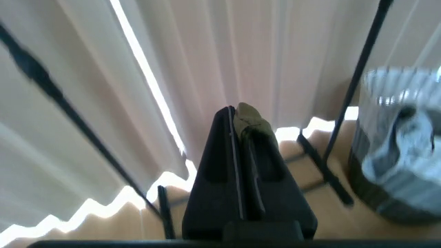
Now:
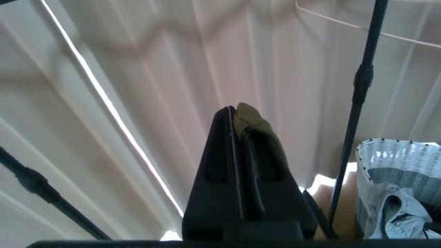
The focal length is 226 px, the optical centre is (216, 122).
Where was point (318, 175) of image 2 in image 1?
[313, 117]
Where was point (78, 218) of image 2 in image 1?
[81, 126]
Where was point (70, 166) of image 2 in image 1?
[64, 81]
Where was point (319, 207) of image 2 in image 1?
[314, 147]
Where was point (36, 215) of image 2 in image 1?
[26, 143]
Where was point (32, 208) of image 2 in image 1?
[21, 133]
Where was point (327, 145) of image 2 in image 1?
[328, 82]
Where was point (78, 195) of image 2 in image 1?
hidden
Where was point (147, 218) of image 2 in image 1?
[144, 156]
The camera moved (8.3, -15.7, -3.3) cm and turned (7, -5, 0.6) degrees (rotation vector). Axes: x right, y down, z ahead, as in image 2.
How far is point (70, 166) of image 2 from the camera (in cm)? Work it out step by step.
Match in image 1: (64, 81)
Lens distortion: small
Without the rotation = (64, 81) rotated by (-7, 5, -0.6) degrees = (93, 112)
Disparity in y = 112 - 166 = -54 px
Pixels from centre = 112 - 122 = -10 px
Depth = (focal length * move down - pixels from centre * move ahead) / disparity = (226 * (-15.7) - (-10) * (-3.3)) / (-54) = (-3548.2 - 33) / (-54) = -3581.2 / (-54) = 66.3 cm
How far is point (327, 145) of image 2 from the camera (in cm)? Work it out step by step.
Match in image 1: (328, 82)
Lens distortion: small
Without the rotation = (328, 82) rotated by (-7, 5, -0.6) degrees = (352, 107)
Disparity in y = 107 - 145 = -38 px
Pixels from centre = 107 - 122 = -15 px
Depth = (focal length * move down - pixels from centre * move ahead) / disparity = (226 * (-15.7) - (-15) * (-3.3)) / (-38) = (-3548.2 - 49.5) / (-38) = -3597.7 / (-38) = 94.7 cm
